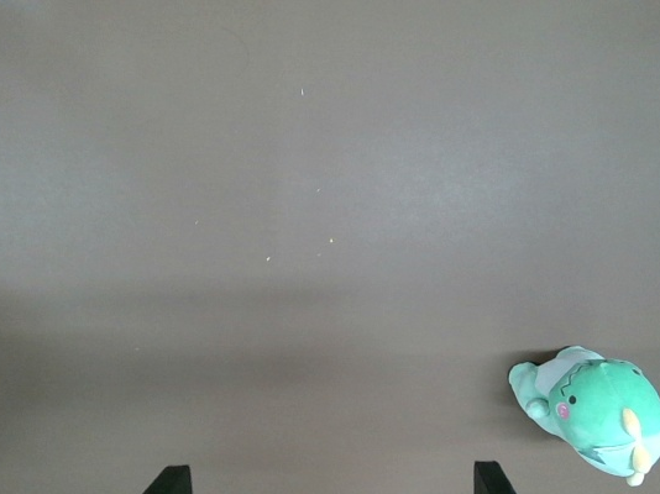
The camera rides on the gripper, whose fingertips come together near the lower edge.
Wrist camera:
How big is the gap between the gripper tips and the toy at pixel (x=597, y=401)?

Around 0.361 meters to the toy at pixel (x=597, y=401).

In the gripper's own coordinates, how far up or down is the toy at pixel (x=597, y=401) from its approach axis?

You'd move 0.069 meters down.

